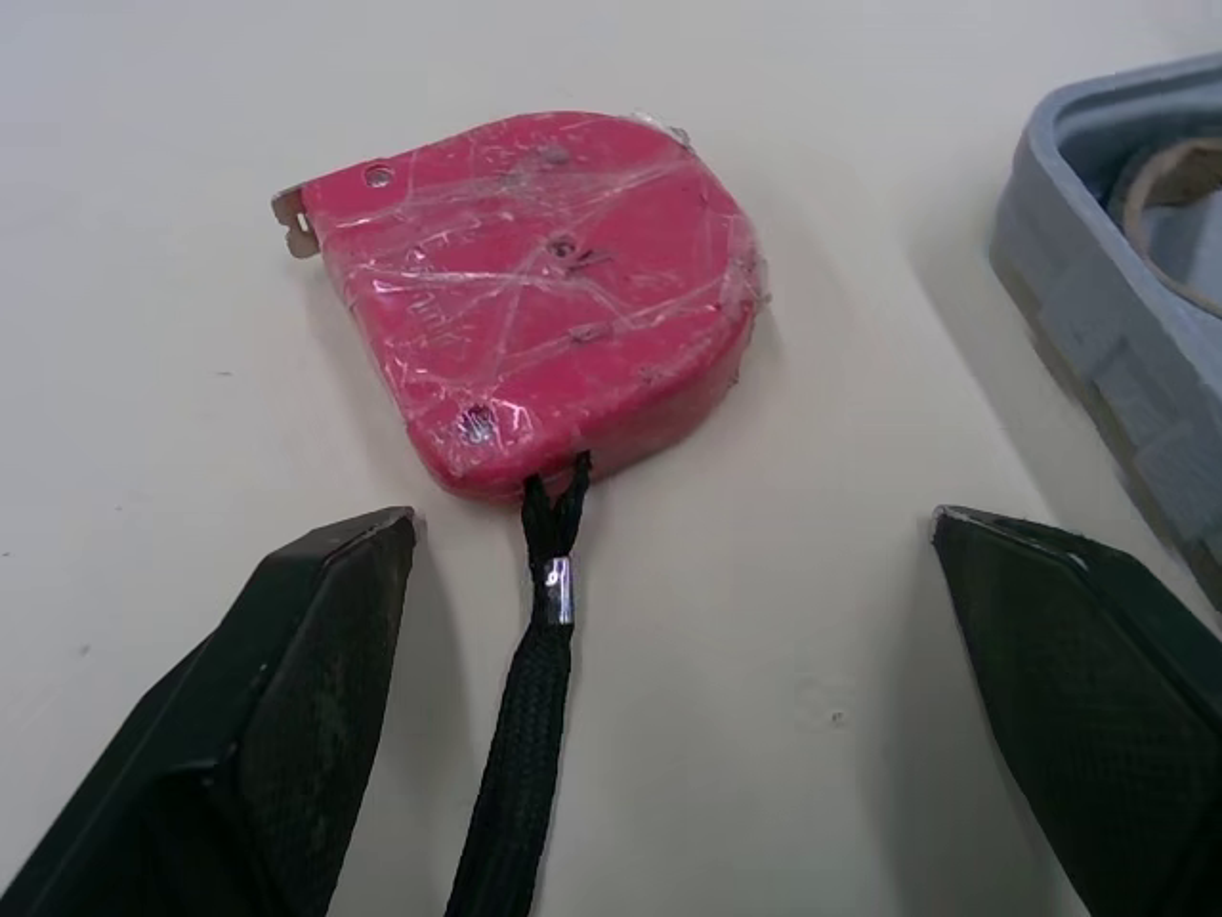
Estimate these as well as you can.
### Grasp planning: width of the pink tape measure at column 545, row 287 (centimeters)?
About 5.6cm

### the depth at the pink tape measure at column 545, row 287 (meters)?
About 0.102m

